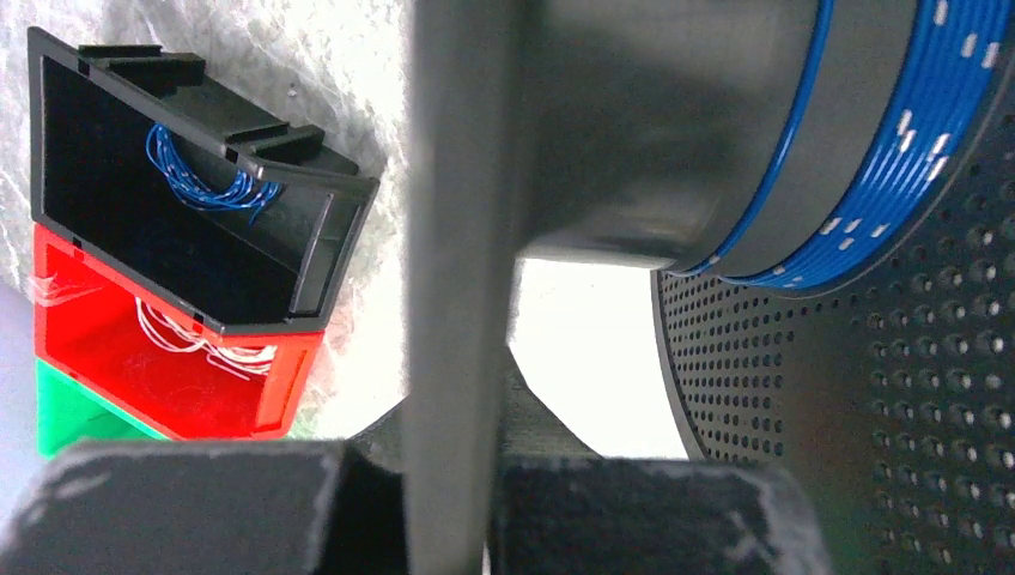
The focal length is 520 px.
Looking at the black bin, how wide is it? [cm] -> 13.0
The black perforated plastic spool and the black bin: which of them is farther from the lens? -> black bin
